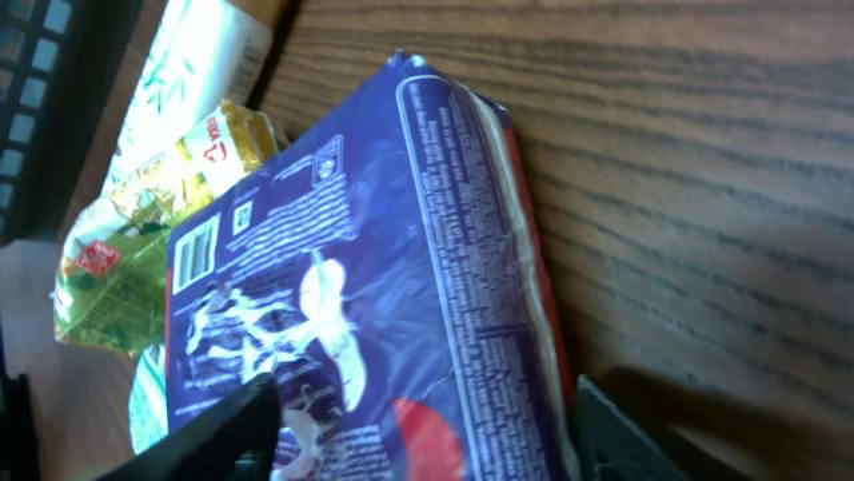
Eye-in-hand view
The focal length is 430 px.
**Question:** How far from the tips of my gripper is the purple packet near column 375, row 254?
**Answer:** 1.4 inches

